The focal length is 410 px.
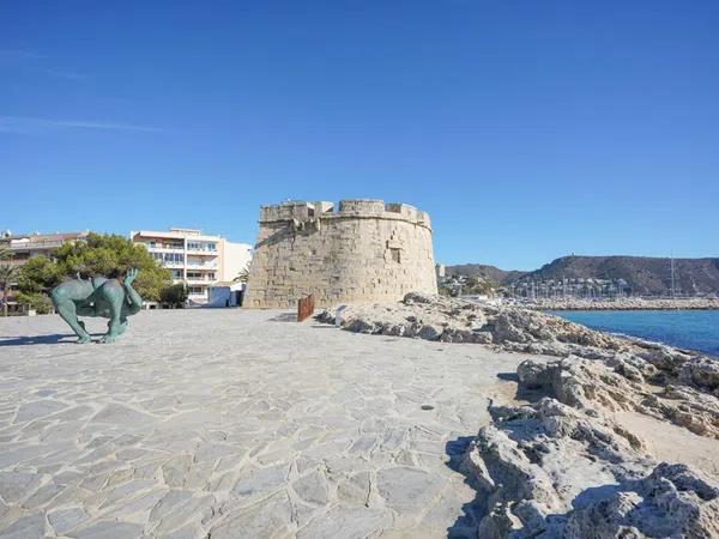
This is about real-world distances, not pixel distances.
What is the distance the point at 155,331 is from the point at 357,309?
6.67 meters

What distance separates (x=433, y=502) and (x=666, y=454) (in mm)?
2295

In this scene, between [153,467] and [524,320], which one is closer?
[153,467]

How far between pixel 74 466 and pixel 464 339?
7559 millimetres

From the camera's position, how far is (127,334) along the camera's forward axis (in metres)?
10.6

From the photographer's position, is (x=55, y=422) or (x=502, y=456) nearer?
(x=502, y=456)

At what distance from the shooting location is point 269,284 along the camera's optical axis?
71.6 feet

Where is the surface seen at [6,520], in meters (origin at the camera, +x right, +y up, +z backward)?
(-2.01, -1.43, -2.32)

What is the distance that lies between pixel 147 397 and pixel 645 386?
20.8ft

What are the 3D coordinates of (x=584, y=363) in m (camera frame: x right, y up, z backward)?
(2.80, -1.17, -5.10)

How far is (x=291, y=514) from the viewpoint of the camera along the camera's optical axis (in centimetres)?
236

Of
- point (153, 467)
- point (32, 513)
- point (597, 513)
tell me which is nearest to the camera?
point (597, 513)

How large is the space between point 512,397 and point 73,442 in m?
4.38

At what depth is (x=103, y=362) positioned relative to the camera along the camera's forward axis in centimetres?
677

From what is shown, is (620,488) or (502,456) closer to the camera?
(620,488)

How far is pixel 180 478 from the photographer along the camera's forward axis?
2787 millimetres

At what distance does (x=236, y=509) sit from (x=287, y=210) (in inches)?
797

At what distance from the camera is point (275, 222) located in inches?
869

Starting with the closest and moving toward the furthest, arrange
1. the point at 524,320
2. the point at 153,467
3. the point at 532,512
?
the point at 532,512, the point at 153,467, the point at 524,320

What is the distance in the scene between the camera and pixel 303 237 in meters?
21.6

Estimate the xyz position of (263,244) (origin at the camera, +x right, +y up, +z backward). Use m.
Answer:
(-5.24, 1.33, -22.20)

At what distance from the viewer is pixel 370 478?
278 cm

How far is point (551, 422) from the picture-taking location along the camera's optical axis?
3.11m
